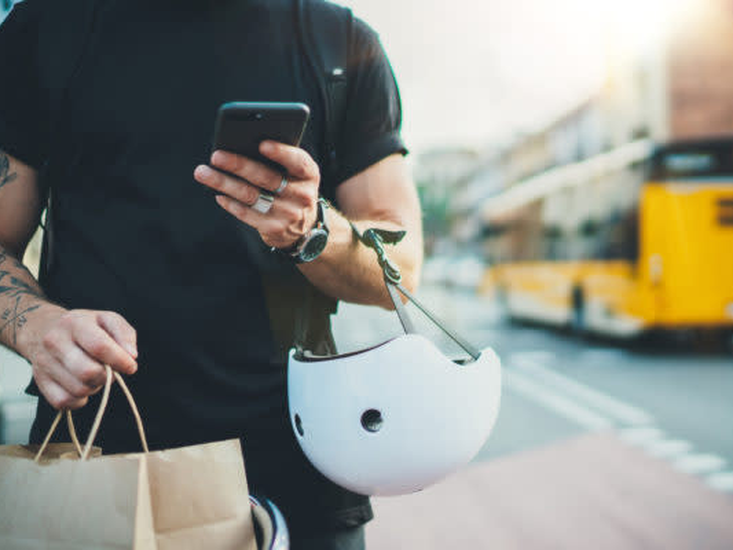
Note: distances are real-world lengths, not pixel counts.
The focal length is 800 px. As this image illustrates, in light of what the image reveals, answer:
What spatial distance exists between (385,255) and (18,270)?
0.61m

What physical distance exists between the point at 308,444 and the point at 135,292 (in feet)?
1.27

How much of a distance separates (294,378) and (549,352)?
1210 cm

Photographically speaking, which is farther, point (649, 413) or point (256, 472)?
point (649, 413)

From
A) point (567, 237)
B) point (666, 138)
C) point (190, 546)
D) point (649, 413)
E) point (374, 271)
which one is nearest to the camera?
point (190, 546)

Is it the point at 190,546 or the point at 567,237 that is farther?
the point at 567,237

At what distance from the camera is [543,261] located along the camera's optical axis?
53.2 feet

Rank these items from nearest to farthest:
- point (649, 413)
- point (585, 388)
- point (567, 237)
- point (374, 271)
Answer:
point (374, 271) → point (649, 413) → point (585, 388) → point (567, 237)

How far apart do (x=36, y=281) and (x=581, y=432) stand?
240 inches

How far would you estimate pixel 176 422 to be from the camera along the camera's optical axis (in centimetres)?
126

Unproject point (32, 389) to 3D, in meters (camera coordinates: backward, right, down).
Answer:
(-1.35, -0.56, 0.19)

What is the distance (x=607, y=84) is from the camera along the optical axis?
34.7 metres

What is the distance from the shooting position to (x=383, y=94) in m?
1.40

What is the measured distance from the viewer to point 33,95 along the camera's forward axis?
1312 millimetres

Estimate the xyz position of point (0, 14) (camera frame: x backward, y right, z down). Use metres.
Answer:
(-3.20, -1.45, -1.03)

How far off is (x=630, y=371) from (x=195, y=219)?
32.2ft

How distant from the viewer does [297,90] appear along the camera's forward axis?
1316 mm

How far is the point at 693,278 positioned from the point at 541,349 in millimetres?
2934

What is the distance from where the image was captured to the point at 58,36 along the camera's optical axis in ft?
4.29

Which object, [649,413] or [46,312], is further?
[649,413]

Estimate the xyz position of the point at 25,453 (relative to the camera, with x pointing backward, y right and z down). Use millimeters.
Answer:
(-1074, -453, 237)

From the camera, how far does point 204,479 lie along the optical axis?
40.4 inches

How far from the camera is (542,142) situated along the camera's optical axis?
169ft
